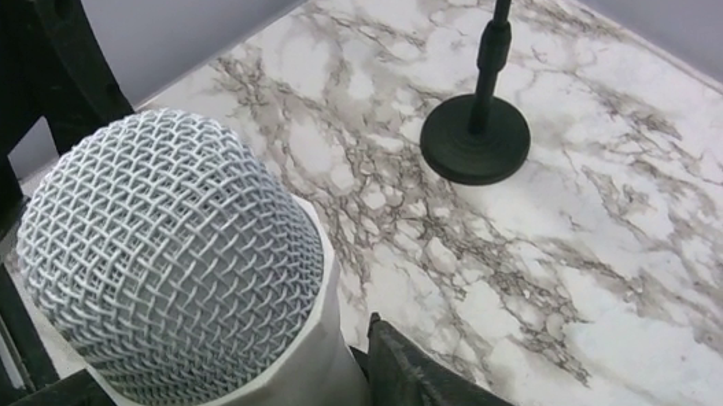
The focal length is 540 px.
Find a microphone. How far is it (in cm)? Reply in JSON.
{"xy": [170, 253], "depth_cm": 8.3}
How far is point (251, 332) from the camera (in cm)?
9.1
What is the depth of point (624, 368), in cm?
44.5
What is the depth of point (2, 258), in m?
0.208
